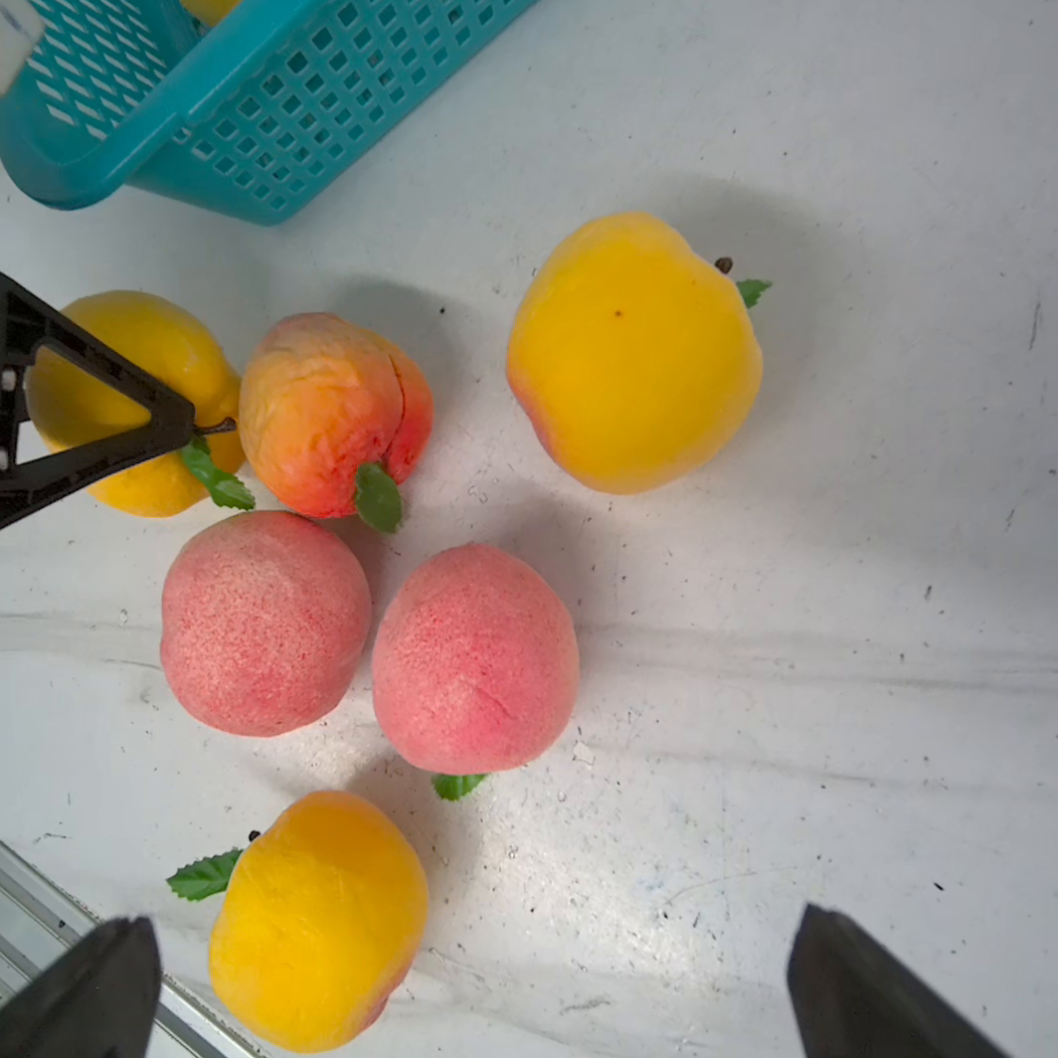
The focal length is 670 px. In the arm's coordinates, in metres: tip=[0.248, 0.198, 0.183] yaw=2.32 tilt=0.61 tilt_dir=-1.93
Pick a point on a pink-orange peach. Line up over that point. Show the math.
Pink-orange peach: at (476, 652)
Where the gripper would land: (604, 754)
Gap right in the image ≈ -0.030 m
Gap up in the image ≈ 0.036 m
Image right, in the arm's axes = (cos(yaw), sin(yaw)) = (cos(2.32), sin(2.32)) = (-0.681, 0.732)
Image up, in the arm's axes = (-sin(yaw), cos(yaw)) = (-0.732, -0.681)
Move = gap right * image right + gap up * image up = -0.030 * (-0.681, 0.732) + 0.036 * (-0.732, -0.681) = (-0.006, -0.046) m
Goal = tip + move = (0.248, 0.198) + (-0.006, -0.046) = (0.242, 0.152) m
Distance to move = sqrt((-0.006)^2 + (-0.046)^2) = 0.046 m
Lined up before moving (within 0.02 m)? 0.046 >= 0.02, so no
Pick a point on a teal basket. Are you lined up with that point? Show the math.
Teal basket: at (225, 81)
Where the gripper would land: (604, 754)
Gap right in the image ≈ -0.092 m
Gap up in the image ≈ 0.190 m
Image right, in the arm's axes = (cos(yaw), sin(yaw)) = (cos(2.32), sin(2.32)) = (-0.681, 0.732)
Image up, in the arm's axes = (-sin(yaw), cos(yaw)) = (-0.732, -0.681)
Move = gap right * image right + gap up * image up = -0.092 * (-0.681, 0.732) + 0.190 * (-0.732, -0.681) = (-0.076, -0.197) m
Goal = tip + move = (0.248, 0.198) + (-0.076, -0.197) = (0.172, 0.001) m
Distance to move = sqrt((-0.076)^2 + (-0.197)^2) = 0.211 m
Lined up (within 0.02 m)? 0.211 >= 0.02, so no
